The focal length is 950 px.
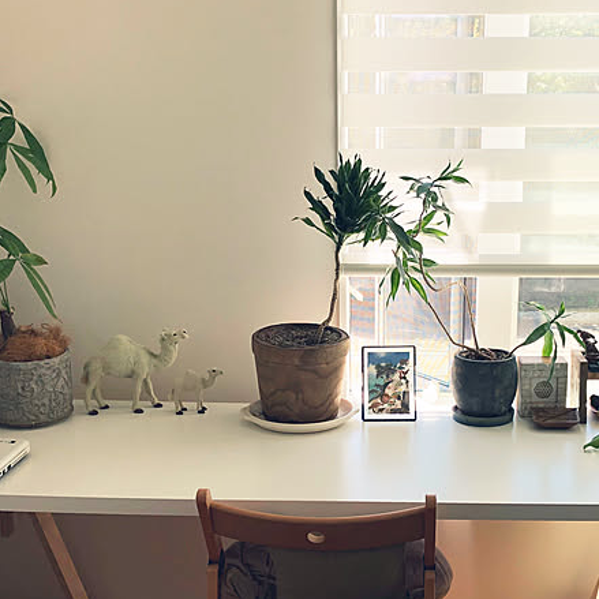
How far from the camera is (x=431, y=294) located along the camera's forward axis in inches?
82.5

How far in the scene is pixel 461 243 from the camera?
2015 millimetres

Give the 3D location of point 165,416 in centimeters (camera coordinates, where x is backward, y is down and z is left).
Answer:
(-197, 24, 27)

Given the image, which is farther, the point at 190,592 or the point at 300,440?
the point at 190,592

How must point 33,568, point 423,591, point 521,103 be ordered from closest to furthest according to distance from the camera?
point 423,591 → point 521,103 → point 33,568

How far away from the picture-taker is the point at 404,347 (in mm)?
1991

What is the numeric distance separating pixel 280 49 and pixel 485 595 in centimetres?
130

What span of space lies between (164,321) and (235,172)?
1.19ft

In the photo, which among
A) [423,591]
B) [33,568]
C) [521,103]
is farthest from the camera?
[33,568]

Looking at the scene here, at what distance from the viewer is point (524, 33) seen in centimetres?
193

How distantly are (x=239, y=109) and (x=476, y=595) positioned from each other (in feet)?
4.01

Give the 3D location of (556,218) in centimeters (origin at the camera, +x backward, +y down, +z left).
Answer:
(-198, -17, -54)

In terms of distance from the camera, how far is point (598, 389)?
2062 mm

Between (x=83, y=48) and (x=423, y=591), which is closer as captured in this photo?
(x=423, y=591)

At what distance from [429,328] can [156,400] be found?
615mm

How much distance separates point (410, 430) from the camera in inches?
74.1

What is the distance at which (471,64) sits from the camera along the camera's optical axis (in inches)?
76.0

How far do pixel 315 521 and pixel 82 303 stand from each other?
0.91 m

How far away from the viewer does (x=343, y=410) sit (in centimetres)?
195

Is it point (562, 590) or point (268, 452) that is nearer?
point (268, 452)

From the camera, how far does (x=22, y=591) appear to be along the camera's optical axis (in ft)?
7.57

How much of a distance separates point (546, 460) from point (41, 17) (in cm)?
133

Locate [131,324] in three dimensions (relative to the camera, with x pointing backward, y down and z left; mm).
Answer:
(-2121, 55, 368)
